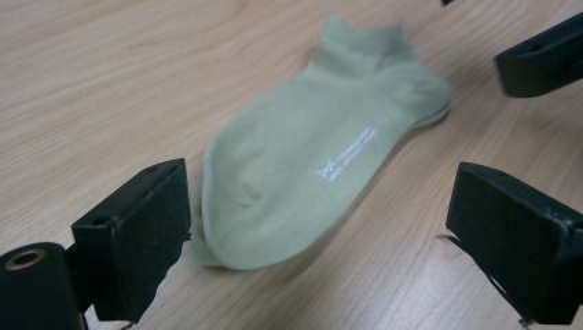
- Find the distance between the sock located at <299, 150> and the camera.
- 17.0 centimetres or so.
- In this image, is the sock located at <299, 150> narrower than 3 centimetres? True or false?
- False.
